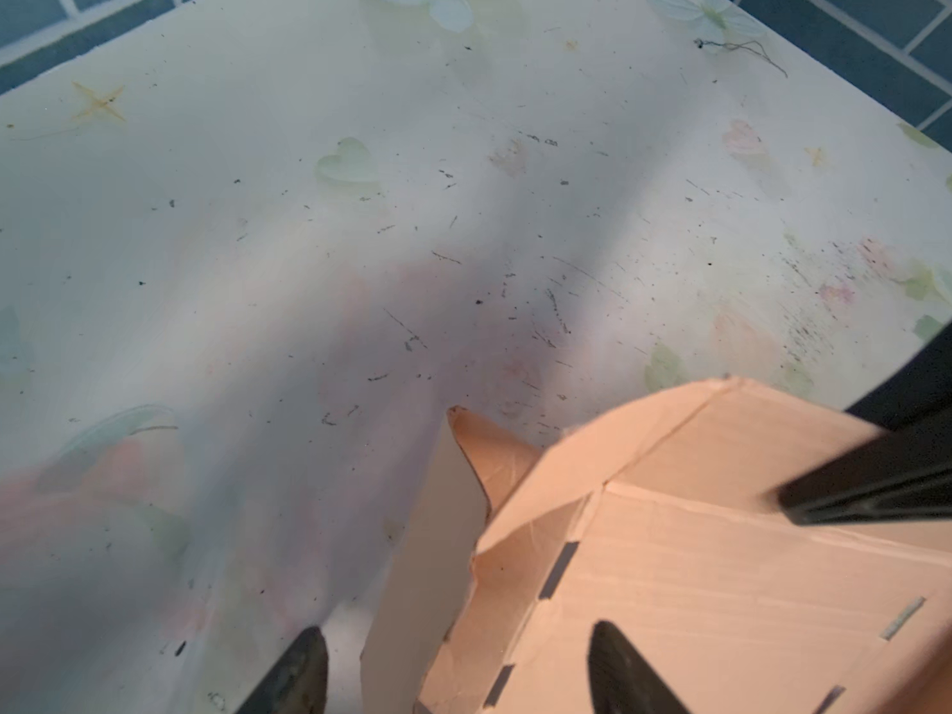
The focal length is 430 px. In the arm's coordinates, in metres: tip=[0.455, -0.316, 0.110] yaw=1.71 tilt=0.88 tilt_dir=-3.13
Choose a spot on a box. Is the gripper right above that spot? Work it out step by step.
Box: pixel (897, 631)
Spot straight below the gripper: (413, 616)
Error right in the picture ~ 0.171 m
Error up in the picture ~ -0.004 m
Picture right, in the arm's axes = (cos(yaw), sin(yaw)) = (cos(1.71), sin(1.71)) = (-0.139, 0.990)
Picture up, in the arm's axes = (-sin(yaw), cos(yaw)) = (-0.990, -0.139)
Move = error right * picture right + error up * picture up = 0.171 * (-0.139, 0.990) + (-0.004) * (-0.990, -0.139) = (-0.020, 0.170) m
Target = tip + move = (0.455, -0.316) + (-0.020, 0.170) = (0.435, -0.146) m
Length of the move = sqrt((-0.020)**2 + 0.170**2) = 0.171 m
Lined up (within 0.02 m)? 0.171 >= 0.02, so no
